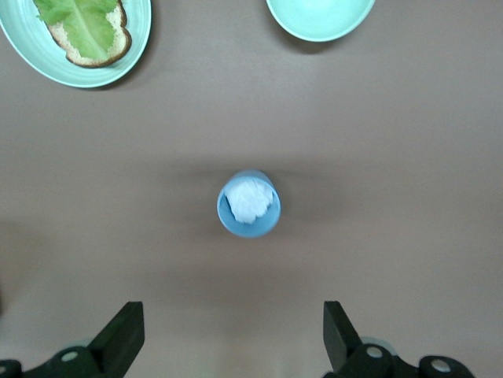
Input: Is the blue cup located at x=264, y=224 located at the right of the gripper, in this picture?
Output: yes
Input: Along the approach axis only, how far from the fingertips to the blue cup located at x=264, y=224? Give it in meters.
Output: 0.255 meters
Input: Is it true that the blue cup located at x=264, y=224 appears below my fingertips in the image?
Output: no
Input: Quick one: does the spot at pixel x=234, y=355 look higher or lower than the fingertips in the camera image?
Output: lower
